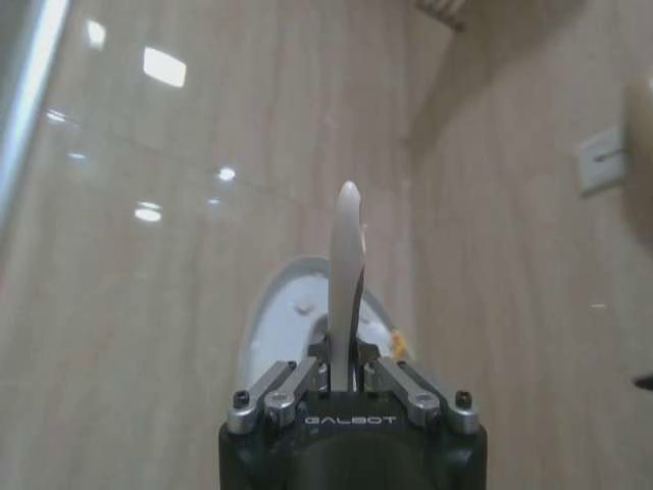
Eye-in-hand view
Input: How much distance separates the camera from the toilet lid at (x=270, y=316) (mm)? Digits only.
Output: 567
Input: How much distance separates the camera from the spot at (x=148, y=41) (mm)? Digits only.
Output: 838
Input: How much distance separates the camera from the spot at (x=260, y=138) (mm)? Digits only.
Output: 942
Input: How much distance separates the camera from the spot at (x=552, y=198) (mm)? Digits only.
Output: 774
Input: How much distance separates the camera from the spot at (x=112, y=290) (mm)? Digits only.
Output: 694
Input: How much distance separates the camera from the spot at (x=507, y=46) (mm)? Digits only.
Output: 958
